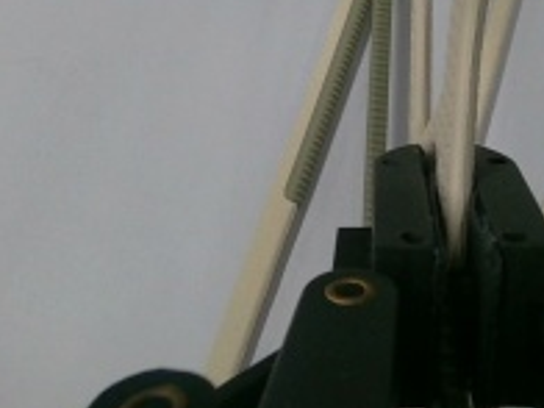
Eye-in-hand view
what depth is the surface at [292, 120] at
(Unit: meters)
0.207 meters

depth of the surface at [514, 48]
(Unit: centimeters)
16.7 centimeters

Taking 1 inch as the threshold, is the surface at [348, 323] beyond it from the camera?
yes

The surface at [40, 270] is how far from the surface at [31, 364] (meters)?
0.036 meters

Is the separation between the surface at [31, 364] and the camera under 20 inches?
yes

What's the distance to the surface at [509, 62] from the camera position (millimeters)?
166 millimeters

